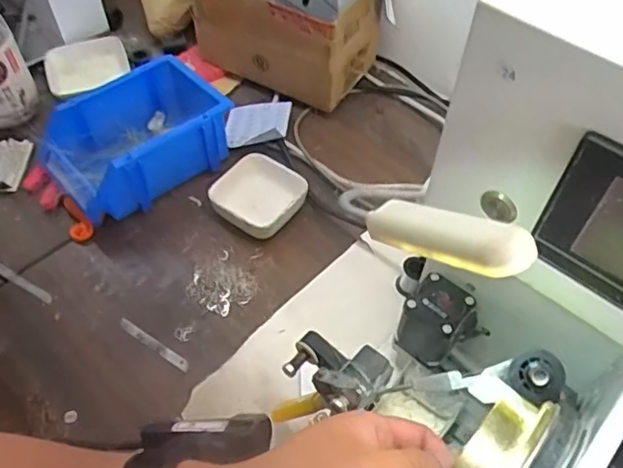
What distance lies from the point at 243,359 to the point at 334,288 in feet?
0.379

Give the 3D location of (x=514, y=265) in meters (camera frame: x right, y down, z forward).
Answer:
(0.080, 0.012, 0.230)

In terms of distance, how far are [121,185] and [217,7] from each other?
0.247 meters

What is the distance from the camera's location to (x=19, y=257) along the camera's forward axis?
585 millimetres

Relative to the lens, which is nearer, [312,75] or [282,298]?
[282,298]

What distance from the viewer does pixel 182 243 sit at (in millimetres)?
591

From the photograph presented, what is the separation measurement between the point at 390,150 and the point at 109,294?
372 mm

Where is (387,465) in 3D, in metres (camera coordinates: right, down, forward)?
(0.040, 0.121, 0.307)

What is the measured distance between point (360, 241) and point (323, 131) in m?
0.187

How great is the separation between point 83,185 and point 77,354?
16.4cm

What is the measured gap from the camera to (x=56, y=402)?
0.491 m

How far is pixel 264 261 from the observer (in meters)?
0.594

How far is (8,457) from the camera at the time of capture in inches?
12.96

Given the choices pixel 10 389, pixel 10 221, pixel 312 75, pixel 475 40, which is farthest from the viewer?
pixel 312 75

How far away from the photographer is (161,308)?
557 millimetres

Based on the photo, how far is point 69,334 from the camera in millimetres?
531

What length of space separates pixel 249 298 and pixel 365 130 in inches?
11.02

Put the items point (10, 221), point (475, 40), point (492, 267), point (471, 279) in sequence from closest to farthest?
1. point (492, 267)
2. point (475, 40)
3. point (471, 279)
4. point (10, 221)

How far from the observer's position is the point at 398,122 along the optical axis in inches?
28.69

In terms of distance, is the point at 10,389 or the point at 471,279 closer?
the point at 471,279

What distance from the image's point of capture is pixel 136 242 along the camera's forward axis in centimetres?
59.0

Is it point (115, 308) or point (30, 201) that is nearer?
point (115, 308)

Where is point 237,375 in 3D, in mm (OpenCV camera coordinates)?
(-64, 123, 511)
